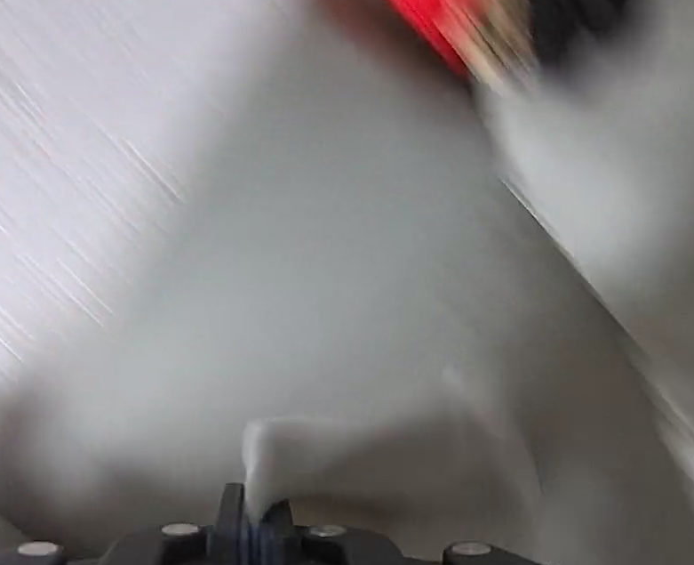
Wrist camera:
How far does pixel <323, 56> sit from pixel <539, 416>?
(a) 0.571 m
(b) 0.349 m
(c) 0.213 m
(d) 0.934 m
b
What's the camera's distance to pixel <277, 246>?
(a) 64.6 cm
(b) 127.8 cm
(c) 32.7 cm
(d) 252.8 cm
a
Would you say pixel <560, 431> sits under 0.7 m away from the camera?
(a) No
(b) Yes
b
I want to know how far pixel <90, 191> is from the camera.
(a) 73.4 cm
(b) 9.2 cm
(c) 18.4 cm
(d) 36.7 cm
a
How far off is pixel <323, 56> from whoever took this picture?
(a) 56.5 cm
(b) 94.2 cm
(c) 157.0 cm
a
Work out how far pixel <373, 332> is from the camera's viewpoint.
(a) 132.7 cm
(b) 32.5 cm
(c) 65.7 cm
c
